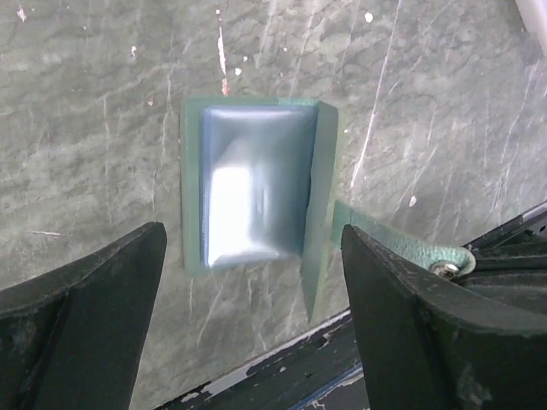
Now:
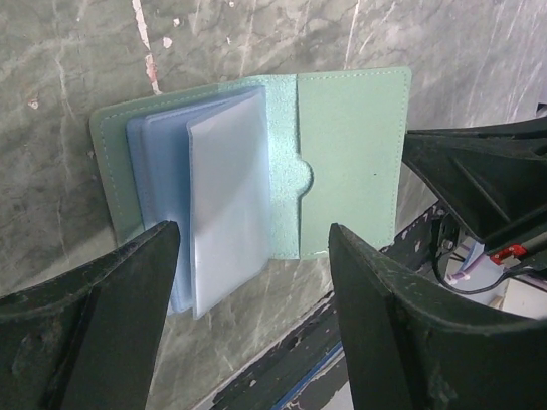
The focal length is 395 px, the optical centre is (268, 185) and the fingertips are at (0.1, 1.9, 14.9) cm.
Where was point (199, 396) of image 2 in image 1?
[235, 364]
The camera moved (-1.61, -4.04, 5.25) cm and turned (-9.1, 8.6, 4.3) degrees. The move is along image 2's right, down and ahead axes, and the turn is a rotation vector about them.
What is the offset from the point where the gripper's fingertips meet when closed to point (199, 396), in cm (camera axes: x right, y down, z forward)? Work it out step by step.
Same point in image 1: (235, 364)
Lens distortion: small
With the camera's turn undone = (235, 364) rotated by (9.1, -8.6, -4.3) degrees = (189, 300)
Shift in y = 300 − 396 = -96 px
Pixels from centre = 300 − 185 = 115 px
Depth = (focal length × move down − pixels from centre × move ahead) / shift = (395 × (-4.04) − 115 × 5.25) / (-96) = (-1595.8 − 603.75) / (-96) = -2199.55 / (-96) = 22.9 cm
Right of the camera ≈ -4.0 cm
Down from the camera ≈ 12.4 cm
From the fingertips = (right, down, depth) − fingertips = (-4.0, 12.4, 22.9) − (0.1, 1.9, 14.9) = (-4.1, 10.5, 8.0) cm
Between the fingers? no
